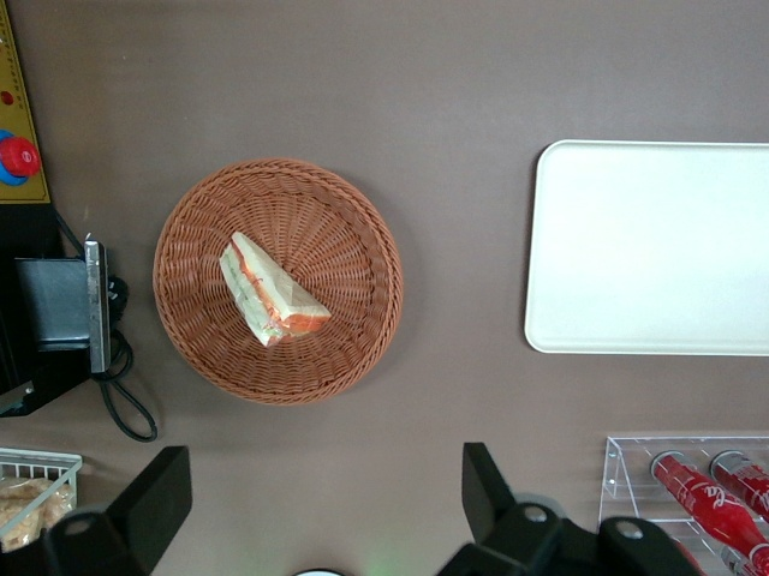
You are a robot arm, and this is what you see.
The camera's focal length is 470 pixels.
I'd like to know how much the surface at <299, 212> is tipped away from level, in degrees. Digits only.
2
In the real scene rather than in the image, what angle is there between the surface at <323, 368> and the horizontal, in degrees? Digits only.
50
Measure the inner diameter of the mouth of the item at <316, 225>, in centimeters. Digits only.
27.2
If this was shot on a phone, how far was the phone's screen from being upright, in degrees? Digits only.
78
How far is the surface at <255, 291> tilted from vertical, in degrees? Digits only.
48
